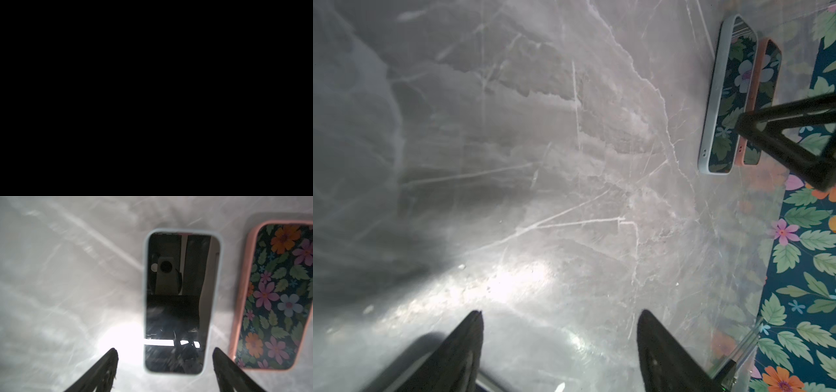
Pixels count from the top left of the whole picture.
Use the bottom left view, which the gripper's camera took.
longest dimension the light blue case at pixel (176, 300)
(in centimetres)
The span of the light blue case at pixel (176, 300) along its longest direction is 16.2 centimeters.

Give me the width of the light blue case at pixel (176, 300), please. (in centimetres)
Side to side, the width of the light blue case at pixel (176, 300) is about 7.7 centimeters.

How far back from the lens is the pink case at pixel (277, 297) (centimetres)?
The distance between the lens and the pink case at pixel (277, 297) is 11.6 centimeters.

